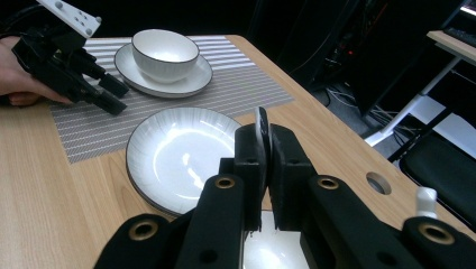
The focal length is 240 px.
To centre the plate @ <128, 65> in the shot, which way should the camera pan, right or left?
Answer: left
On a centred gripper, which side is a bumper pad against the plate @ <128, 65> least needed, left or right?
Answer: right
